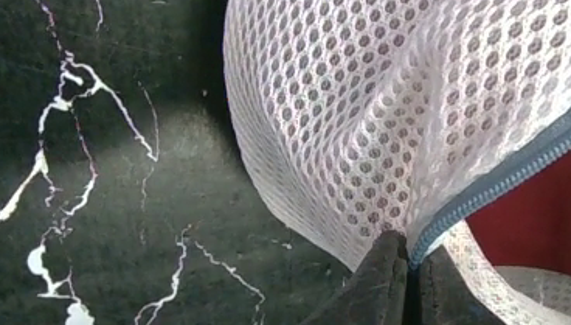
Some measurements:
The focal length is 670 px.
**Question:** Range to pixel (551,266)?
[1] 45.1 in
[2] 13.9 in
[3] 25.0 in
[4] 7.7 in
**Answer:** 4

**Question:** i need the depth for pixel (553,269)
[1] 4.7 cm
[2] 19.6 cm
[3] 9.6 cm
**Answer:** 2

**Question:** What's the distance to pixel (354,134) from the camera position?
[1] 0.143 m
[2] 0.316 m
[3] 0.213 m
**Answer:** 1

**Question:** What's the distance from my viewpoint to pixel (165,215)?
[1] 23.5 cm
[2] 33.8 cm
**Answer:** 1

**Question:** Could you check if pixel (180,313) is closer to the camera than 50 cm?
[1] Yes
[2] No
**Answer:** 1

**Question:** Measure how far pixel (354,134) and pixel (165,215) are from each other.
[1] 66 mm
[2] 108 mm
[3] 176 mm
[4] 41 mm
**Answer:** 2

